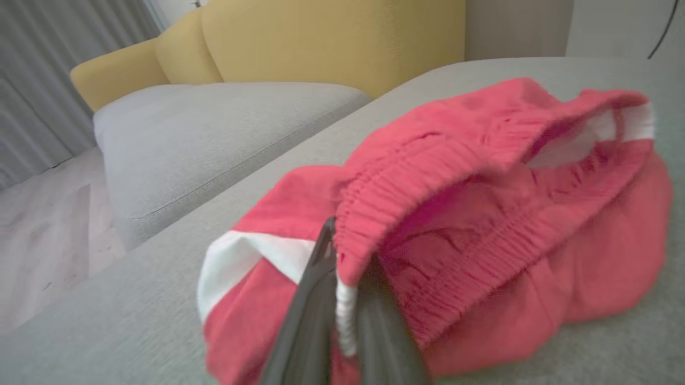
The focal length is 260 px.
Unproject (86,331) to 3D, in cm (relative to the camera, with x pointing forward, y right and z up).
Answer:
(16.1, -16.6, -8.3)

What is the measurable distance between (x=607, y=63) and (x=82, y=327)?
23.44 inches

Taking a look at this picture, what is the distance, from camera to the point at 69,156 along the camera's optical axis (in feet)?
8.04

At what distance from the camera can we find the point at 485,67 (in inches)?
15.86

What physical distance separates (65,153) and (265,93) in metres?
3.07

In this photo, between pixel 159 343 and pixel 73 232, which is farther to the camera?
pixel 73 232

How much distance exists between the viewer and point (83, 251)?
39.83 inches

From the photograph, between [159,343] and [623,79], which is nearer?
[159,343]

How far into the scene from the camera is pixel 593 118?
5.06 inches

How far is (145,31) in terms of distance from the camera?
2505 mm

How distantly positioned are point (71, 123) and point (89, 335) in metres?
3.43

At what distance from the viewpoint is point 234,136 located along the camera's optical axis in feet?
1.57

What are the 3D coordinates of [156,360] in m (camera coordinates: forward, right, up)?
(0.131, -0.096, -0.081)

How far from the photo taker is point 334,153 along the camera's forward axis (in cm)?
28.2

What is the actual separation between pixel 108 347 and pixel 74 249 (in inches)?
52.34

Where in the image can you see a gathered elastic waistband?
(375, 198)

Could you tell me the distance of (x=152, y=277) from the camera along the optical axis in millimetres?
190

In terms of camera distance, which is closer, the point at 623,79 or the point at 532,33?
the point at 623,79
